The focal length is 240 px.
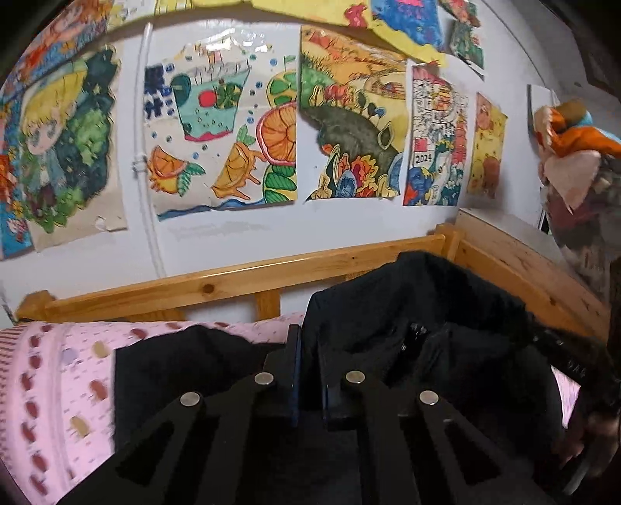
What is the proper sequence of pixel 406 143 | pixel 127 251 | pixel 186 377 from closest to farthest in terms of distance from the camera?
pixel 186 377, pixel 127 251, pixel 406 143

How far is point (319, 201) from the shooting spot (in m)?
0.458

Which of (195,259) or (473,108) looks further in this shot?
(473,108)

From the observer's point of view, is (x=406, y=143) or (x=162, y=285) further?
(x=406, y=143)

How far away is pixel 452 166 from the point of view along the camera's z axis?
21.38 inches

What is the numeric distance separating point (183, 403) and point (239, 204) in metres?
0.384

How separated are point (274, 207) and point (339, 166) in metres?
0.153

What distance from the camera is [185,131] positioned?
0.299 meters

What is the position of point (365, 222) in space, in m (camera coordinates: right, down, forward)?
(0.135, -0.110, 0.526)

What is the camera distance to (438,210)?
603 mm

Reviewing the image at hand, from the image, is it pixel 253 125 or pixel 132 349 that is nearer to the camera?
pixel 132 349

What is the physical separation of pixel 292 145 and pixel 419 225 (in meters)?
0.413

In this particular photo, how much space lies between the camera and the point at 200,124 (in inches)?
11.92

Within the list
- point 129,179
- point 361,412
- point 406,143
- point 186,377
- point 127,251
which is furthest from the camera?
point 406,143

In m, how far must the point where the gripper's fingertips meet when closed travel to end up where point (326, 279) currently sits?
0.361

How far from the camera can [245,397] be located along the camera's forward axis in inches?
2.60

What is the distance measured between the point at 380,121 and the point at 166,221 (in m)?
0.458

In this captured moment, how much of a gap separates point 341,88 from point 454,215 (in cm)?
52.2

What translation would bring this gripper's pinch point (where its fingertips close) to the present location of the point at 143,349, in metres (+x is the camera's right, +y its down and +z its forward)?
(-0.148, 0.037, 0.041)

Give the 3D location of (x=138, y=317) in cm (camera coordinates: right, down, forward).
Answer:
(-30.8, 8.6, 35.2)

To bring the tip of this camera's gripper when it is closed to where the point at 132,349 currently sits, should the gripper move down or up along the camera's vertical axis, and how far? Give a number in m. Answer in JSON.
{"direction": "down", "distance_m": 0.038}

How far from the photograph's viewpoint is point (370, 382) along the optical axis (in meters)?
0.073

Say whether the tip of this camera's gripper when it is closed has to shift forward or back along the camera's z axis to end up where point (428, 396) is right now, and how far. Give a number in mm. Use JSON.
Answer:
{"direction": "back", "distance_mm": 68}

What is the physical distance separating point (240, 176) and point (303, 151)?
12.2 cm

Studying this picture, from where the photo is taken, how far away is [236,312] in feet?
1.475

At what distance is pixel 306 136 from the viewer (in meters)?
0.382

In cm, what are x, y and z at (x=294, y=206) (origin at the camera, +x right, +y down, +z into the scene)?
(-2.3, -12.1, 44.2)
